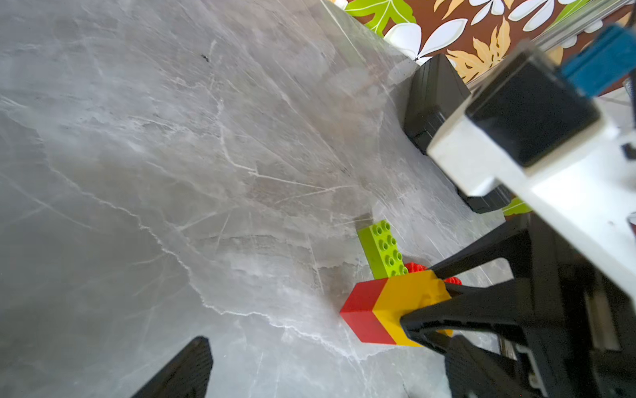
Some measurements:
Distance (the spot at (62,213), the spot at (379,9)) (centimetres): 53.9
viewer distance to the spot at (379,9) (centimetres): 49.2
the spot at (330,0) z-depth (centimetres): 46.3
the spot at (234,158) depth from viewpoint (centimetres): 22.9
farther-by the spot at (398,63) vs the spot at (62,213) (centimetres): 35.4
